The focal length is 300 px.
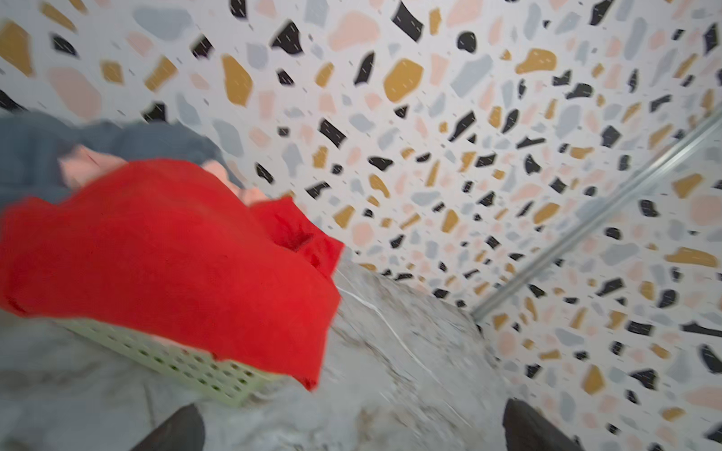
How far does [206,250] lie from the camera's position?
23.4 centimetres

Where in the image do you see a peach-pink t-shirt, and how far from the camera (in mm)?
(81, 164), 266 mm

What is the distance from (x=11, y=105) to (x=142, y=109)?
0.148 metres

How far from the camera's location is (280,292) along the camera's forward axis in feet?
0.829

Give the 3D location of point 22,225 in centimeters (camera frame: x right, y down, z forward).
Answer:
(-23.0, 0.0, 20.1)

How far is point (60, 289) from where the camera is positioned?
190 mm

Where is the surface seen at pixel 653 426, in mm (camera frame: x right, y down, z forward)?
(569, 367, 579)

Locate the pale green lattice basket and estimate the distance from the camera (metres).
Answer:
(189,364), 0.277 metres

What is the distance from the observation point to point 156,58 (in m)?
0.409

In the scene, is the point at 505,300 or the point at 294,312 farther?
the point at 505,300

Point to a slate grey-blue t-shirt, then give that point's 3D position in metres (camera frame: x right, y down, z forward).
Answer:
(11, 162), at (-0.275, -0.046, 0.236)

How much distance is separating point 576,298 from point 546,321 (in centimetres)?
8.9

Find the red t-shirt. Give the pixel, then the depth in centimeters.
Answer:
[162,266], 21.3 centimeters

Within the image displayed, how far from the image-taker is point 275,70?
0.451 m

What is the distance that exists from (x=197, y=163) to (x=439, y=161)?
1.393ft

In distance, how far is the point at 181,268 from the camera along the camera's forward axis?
21.8cm

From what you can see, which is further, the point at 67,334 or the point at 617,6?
the point at 617,6

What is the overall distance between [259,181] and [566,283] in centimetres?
78.9

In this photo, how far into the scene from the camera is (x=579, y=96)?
23.37 inches

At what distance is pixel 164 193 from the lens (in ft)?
0.828

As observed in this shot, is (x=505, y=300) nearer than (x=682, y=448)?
No
